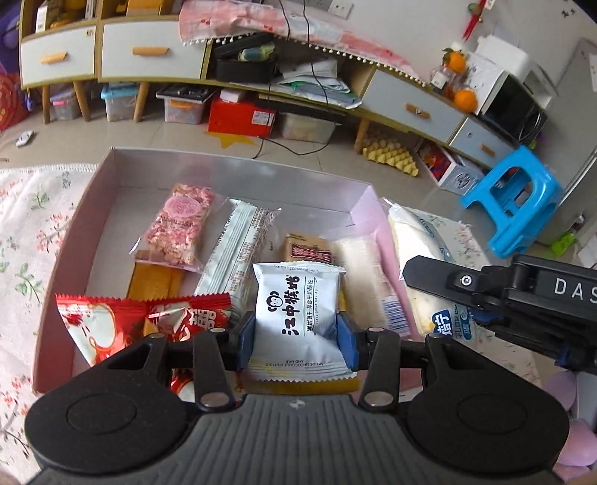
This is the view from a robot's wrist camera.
Prompt: Give me the direct distance from the pink box at column 60, row 257 to the spot at pixel column 476, row 437.
A) 4.2 inches
B) 6.4 inches
C) 2.7 inches
Response: B) 6.4 inches

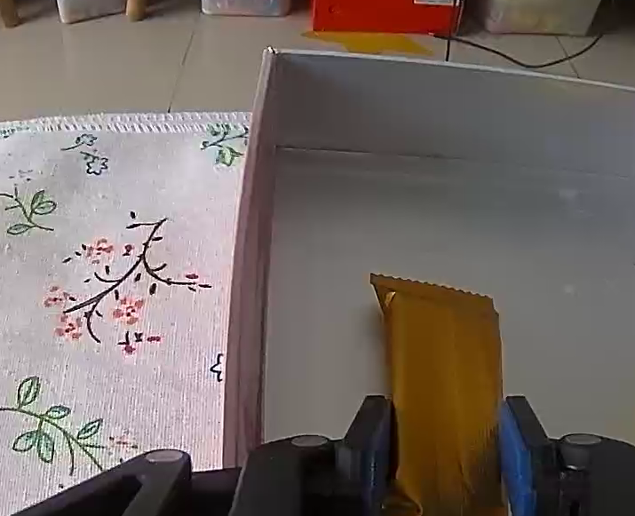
Prompt: Give me the direct distance from the spot at pixel column 448, row 488 to the spot at pixel column 22, row 446.
A) 7.6 inches
B) 3.9 inches
Response: B) 3.9 inches

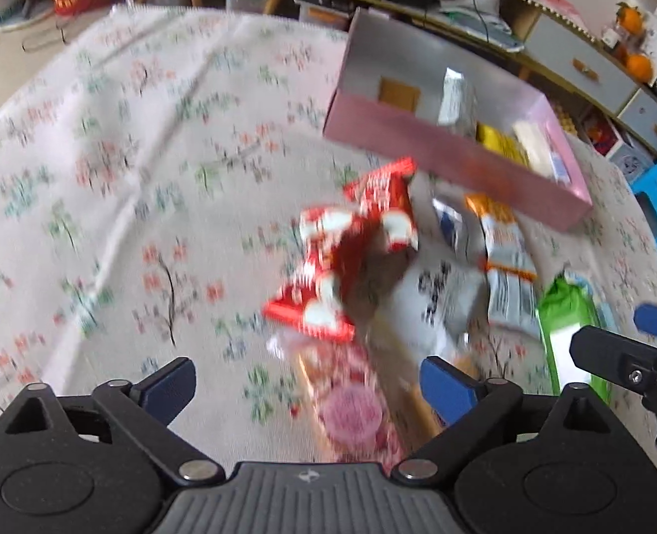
Prompt: Give me the direct distance from the pink packet at column 350, row 409 to the spot at pixel column 360, row 302.
A) 0.6 inches
B) 2.2 inches
C) 1.4 inches
D) 0.9 inches
Response: B) 2.2 inches

